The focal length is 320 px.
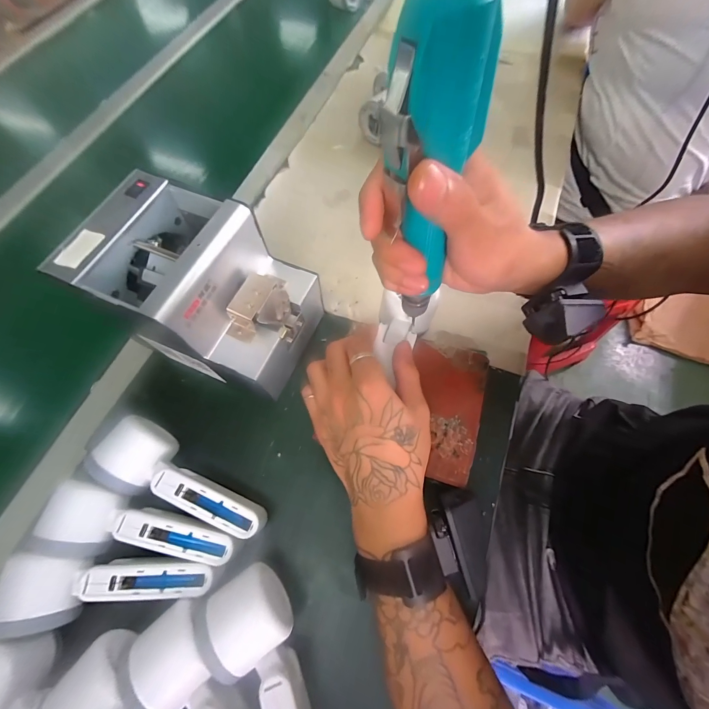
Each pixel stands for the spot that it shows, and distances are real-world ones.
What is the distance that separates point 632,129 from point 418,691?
704mm

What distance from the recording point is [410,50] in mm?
119

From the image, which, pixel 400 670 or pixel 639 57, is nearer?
pixel 400 670

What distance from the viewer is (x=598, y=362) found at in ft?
3.572

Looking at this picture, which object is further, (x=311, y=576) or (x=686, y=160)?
(x=686, y=160)

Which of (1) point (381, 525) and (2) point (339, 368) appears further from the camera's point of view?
(2) point (339, 368)

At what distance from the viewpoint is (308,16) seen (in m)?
1.182

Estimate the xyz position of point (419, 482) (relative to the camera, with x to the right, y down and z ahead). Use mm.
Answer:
(48, 95, 240)

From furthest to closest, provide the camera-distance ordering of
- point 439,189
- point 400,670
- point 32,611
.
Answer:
point 32,611 > point 400,670 > point 439,189

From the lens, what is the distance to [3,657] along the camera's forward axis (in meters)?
0.233

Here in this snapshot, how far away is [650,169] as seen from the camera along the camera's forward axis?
1.601ft

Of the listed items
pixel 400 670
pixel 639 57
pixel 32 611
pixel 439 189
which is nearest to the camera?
pixel 439 189

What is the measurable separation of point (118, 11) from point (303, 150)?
1.050 metres

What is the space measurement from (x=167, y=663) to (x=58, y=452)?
227mm

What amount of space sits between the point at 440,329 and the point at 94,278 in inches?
13.04

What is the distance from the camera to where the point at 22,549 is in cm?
25.6

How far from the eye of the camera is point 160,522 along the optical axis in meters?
0.273

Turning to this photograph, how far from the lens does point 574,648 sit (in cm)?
36.7

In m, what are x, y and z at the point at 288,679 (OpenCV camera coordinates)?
(-0.048, 0.232, 0.232)

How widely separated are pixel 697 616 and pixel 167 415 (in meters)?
0.450

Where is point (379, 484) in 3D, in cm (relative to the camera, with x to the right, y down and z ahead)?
(1.8, 9.4, 23.5)

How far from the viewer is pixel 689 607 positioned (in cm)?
21.5

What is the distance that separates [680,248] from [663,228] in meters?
0.021
